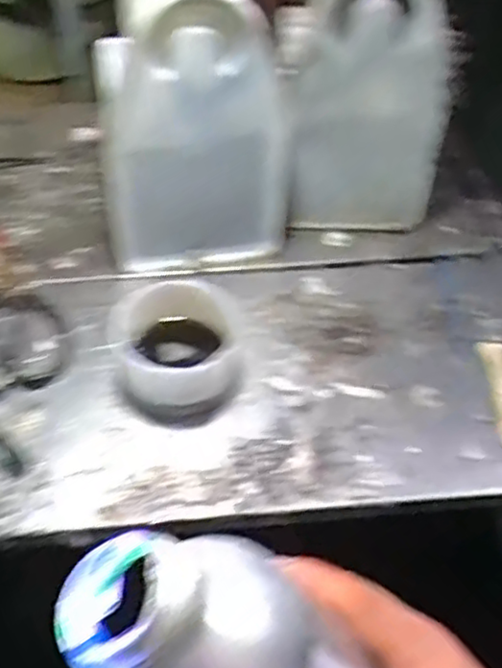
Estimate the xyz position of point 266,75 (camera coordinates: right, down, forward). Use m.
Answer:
(0.012, -0.200, 0.533)

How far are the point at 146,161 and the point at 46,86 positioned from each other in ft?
1.568

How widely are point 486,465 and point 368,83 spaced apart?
0.337 metres

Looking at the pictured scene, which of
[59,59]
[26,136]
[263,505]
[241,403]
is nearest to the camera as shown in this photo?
[263,505]

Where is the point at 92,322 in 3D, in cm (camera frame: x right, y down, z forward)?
(-13.6, -0.9, 59.7)

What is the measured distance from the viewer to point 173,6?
491 millimetres

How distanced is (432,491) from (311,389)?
0.118 meters

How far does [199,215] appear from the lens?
617 mm

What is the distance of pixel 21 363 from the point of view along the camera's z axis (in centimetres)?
57.7

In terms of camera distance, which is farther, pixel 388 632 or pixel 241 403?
pixel 241 403

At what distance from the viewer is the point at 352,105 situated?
0.634 m

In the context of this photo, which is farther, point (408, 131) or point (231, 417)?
point (408, 131)

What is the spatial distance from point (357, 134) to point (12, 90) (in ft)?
1.862

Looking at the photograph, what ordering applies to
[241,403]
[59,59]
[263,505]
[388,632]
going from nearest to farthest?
[388,632]
[263,505]
[241,403]
[59,59]

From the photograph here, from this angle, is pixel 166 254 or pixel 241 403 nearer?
pixel 241 403

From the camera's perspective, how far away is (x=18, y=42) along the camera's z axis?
36.44 inches

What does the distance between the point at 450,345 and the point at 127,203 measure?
306 millimetres

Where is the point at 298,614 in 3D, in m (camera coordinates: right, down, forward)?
(0.019, 0.113, 0.290)

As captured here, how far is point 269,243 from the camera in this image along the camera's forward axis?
661mm

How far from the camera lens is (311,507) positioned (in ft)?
1.697

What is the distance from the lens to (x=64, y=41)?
35.84 inches

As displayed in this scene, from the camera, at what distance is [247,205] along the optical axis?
24.49 inches

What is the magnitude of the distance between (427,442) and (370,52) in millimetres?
329
